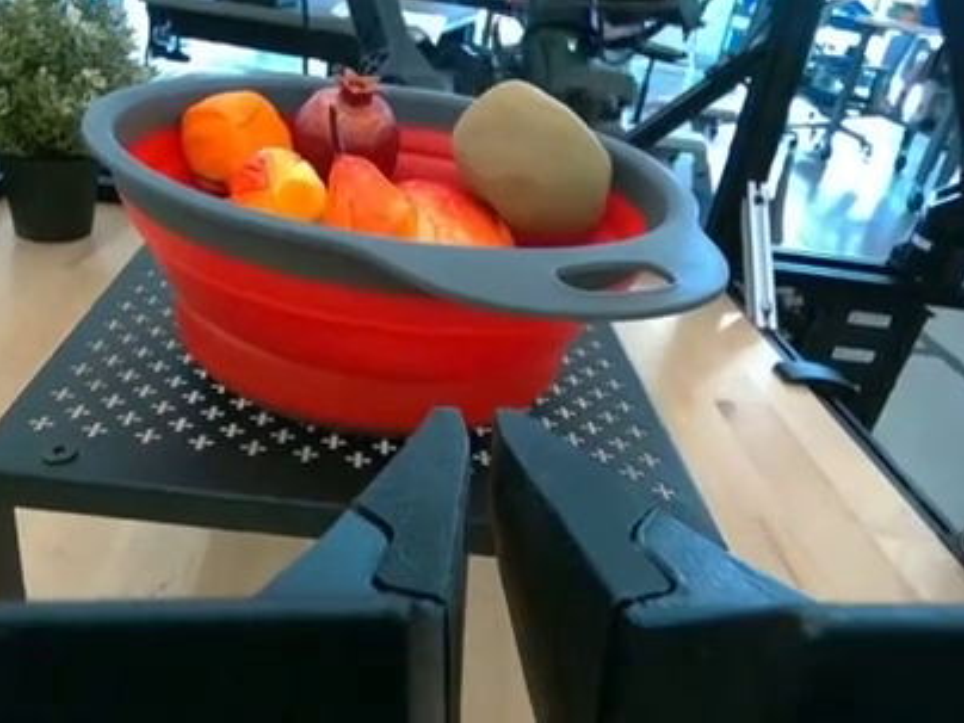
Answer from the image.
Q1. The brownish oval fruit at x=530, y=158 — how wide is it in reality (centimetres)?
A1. 4.5 centimetres

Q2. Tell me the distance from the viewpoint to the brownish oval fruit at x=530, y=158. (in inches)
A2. 11.2 inches

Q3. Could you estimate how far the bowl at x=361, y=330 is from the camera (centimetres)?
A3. 20.4 centimetres

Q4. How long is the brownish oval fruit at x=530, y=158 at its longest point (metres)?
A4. 0.068 metres

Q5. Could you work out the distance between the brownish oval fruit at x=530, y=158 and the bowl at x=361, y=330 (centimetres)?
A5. 11.7 centimetres

